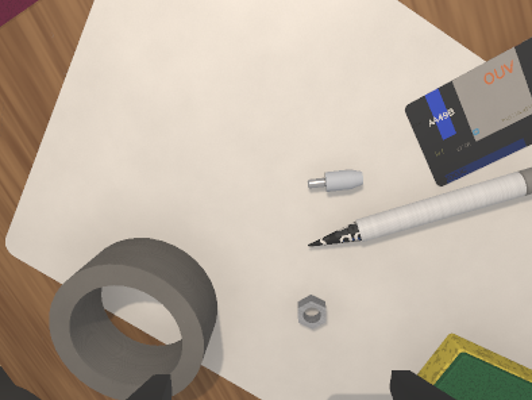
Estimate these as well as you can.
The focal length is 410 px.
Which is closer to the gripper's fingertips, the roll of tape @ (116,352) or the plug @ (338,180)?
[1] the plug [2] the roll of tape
[1] the plug
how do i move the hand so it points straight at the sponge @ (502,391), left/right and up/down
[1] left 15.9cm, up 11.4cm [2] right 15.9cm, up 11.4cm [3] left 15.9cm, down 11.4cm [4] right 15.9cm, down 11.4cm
[4] right 15.9cm, down 11.4cm
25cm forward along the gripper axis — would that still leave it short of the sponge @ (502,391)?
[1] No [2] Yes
[1] No
